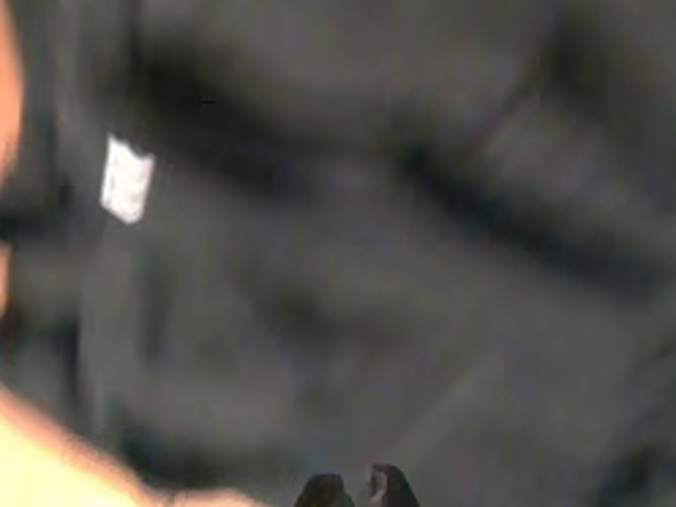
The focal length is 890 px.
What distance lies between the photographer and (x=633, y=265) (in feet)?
0.625

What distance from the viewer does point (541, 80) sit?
7.46 inches

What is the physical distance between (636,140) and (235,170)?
10.3 centimetres

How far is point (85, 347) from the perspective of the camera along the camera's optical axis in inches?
10.82

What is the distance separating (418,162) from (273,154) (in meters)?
0.041

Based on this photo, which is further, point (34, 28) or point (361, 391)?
point (34, 28)

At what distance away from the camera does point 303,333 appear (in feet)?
0.770

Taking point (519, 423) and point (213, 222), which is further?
point (213, 222)

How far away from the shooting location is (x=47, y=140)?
0.932ft

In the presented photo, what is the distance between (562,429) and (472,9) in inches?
3.94

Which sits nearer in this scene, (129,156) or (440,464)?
(440,464)

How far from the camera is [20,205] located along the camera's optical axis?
298 mm

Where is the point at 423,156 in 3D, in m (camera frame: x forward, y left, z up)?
(0.208, -0.020, 0.023)

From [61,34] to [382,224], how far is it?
0.131 meters

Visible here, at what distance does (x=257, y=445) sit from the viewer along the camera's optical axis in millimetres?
258

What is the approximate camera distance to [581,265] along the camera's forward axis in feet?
0.640

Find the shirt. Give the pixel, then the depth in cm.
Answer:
[584,192], 18.9 cm

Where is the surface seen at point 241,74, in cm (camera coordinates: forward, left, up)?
(23.2, 2.6, 4.7)
